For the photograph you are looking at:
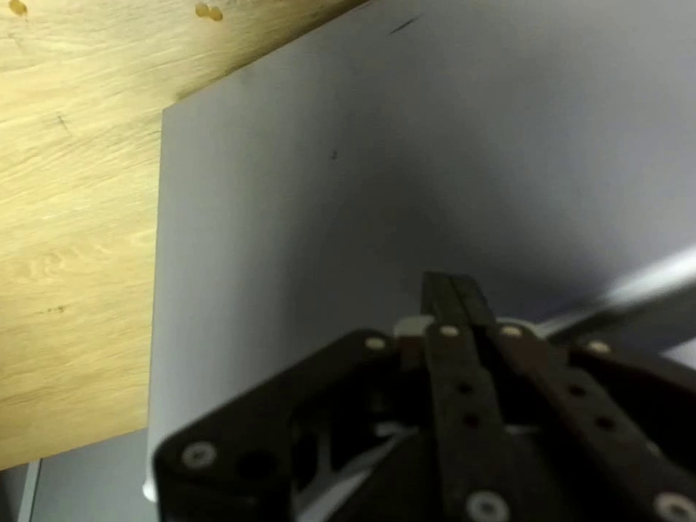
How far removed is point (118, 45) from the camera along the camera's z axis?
38.0 cm

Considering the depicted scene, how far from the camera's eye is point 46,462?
3.547ft

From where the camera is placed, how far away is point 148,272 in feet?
1.75

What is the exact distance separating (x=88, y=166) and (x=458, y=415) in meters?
0.43

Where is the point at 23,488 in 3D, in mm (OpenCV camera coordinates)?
(-646, 453, 1052)

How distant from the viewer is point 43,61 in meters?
0.38

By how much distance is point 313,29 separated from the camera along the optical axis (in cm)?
40.1

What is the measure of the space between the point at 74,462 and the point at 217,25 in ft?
3.30

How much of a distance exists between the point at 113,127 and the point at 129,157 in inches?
1.12

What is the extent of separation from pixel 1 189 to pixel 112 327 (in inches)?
7.52

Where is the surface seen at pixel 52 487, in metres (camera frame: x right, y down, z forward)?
(-0.583, 0.447, 1.042)

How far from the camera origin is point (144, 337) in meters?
0.60

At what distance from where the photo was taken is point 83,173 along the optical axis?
17.41 inches

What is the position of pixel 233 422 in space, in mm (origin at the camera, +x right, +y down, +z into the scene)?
(-20, 28, 93)

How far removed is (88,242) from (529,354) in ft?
1.54

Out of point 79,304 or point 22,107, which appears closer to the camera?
point 22,107

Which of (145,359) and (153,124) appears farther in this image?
(145,359)

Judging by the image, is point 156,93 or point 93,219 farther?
point 93,219

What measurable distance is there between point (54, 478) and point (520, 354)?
1.20 meters

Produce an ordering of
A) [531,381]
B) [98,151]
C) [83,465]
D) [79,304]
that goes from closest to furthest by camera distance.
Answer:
1. [531,381]
2. [98,151]
3. [79,304]
4. [83,465]

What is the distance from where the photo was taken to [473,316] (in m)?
0.13

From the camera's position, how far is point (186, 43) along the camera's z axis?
39.0cm

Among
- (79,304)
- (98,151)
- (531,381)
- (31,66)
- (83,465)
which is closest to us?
(531,381)
